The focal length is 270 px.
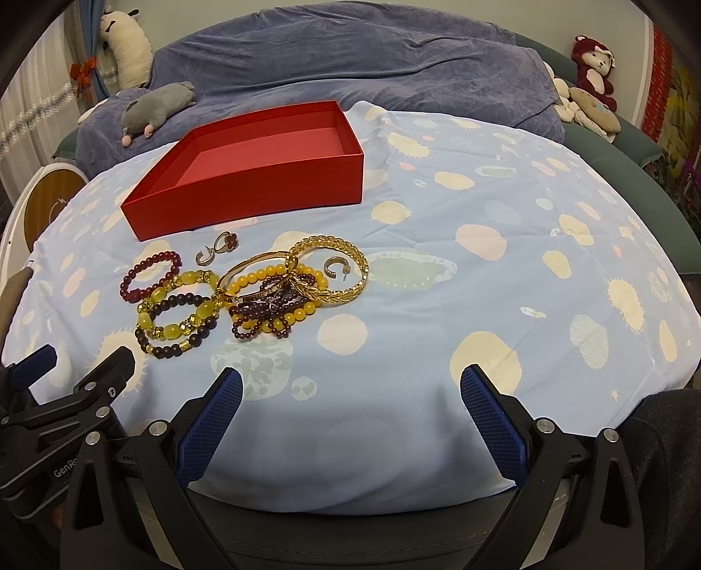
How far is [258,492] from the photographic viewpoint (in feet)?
0.340

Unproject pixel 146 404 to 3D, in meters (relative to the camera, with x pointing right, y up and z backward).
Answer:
(-0.131, -0.070, -0.126)

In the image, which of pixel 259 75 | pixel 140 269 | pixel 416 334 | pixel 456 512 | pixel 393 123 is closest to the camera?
pixel 456 512

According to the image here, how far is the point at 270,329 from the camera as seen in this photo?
157 millimetres

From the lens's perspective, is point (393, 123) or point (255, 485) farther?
point (393, 123)

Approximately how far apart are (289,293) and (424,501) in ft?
0.472

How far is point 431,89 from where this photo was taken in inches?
30.86

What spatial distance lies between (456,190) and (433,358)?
7.60 inches

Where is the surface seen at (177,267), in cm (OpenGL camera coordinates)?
(-14.7, 2.3, -19.4)

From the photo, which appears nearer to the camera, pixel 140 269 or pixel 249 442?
pixel 249 442

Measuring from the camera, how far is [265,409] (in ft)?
0.432

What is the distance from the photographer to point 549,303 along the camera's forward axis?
0.166 metres

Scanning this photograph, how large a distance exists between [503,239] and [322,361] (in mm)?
183

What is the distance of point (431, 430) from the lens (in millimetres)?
123

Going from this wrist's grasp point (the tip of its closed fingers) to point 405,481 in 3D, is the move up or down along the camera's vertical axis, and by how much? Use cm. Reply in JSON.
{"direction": "down", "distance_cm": 5.3}

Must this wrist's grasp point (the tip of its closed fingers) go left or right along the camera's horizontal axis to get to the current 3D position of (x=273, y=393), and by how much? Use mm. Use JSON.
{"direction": "left", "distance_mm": 44}

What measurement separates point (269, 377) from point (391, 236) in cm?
13.9

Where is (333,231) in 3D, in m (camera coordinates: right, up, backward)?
(-0.015, 0.051, -0.214)

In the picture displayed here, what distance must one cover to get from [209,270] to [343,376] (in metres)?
0.133

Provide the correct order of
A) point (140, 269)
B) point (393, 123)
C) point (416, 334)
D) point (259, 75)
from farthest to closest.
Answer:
point (259, 75) > point (393, 123) > point (140, 269) > point (416, 334)

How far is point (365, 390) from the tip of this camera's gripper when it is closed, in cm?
1.7

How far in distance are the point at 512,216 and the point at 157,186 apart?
0.400 metres

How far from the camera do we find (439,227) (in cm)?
21.8

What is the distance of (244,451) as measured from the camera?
4.60 inches

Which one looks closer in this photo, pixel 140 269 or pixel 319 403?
pixel 319 403

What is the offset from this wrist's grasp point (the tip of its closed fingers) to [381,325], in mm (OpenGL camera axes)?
(16, 18, -32)

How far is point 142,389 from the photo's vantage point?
0.133 metres
